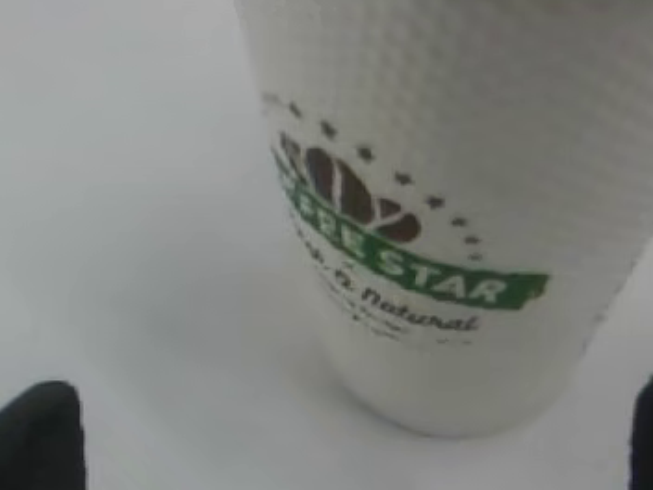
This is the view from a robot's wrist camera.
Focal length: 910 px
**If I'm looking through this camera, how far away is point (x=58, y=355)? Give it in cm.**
19.1

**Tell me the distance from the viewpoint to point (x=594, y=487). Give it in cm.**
17.1

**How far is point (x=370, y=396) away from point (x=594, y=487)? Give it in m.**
0.045

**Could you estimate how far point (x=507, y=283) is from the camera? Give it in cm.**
13.4

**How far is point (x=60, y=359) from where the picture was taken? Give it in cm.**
19.1

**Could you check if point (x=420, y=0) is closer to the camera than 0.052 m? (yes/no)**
No.

